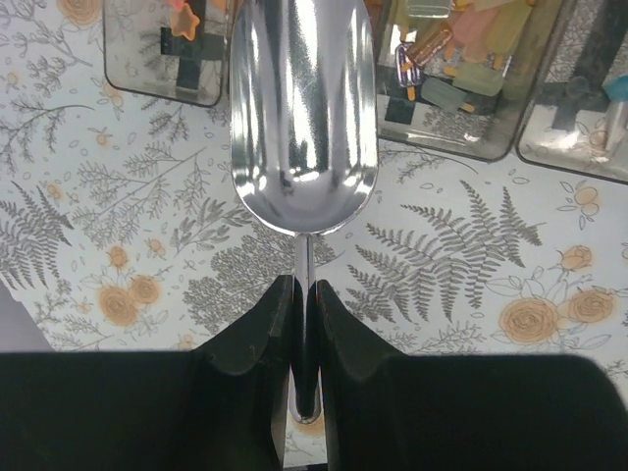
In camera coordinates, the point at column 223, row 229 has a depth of 12.5 in.
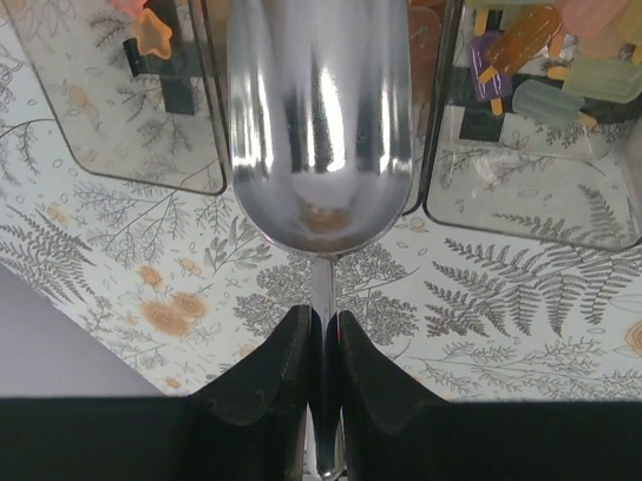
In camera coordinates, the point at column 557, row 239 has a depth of 9.4 in.
